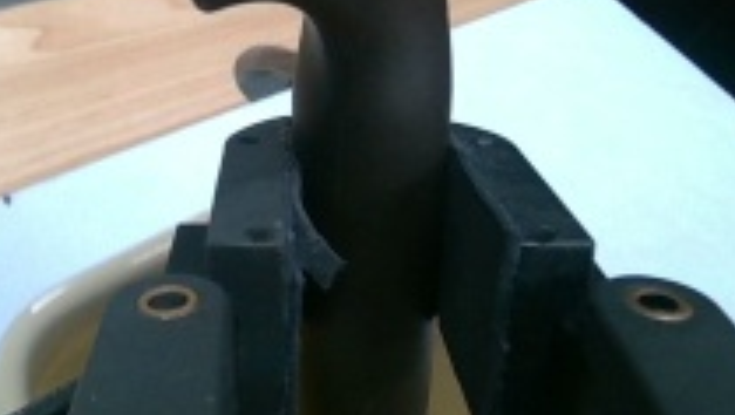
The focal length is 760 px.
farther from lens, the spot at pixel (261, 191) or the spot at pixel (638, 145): spot at pixel (638, 145)
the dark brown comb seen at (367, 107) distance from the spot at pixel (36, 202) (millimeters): 183
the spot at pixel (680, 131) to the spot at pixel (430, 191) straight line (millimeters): 372
